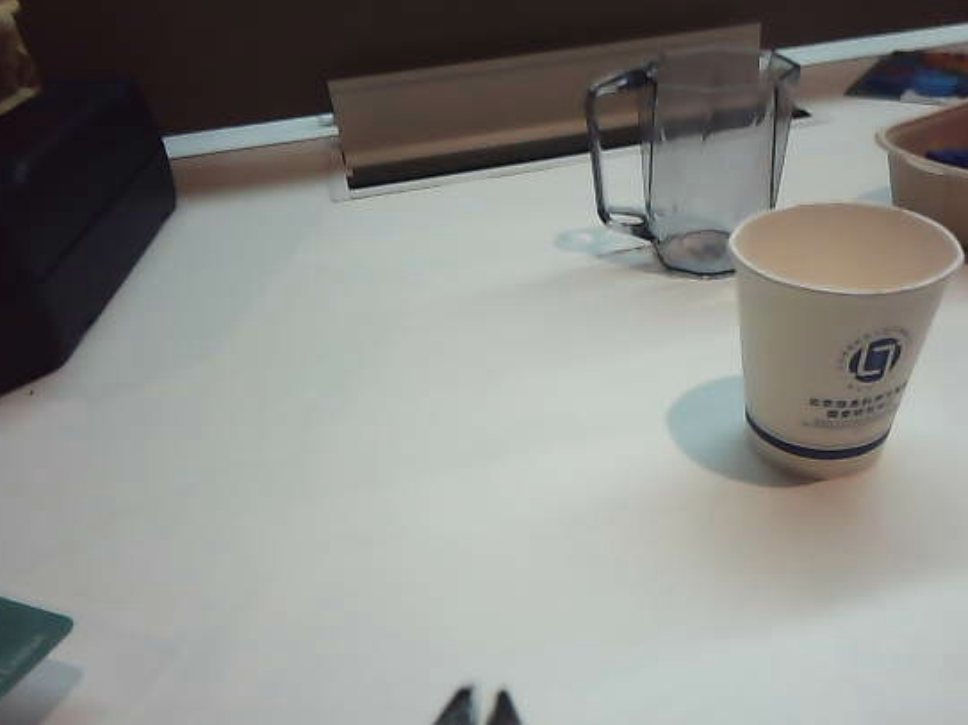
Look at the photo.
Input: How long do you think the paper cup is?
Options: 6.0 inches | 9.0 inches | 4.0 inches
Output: 4.0 inches
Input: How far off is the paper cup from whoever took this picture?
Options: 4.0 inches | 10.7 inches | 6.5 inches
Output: 10.7 inches
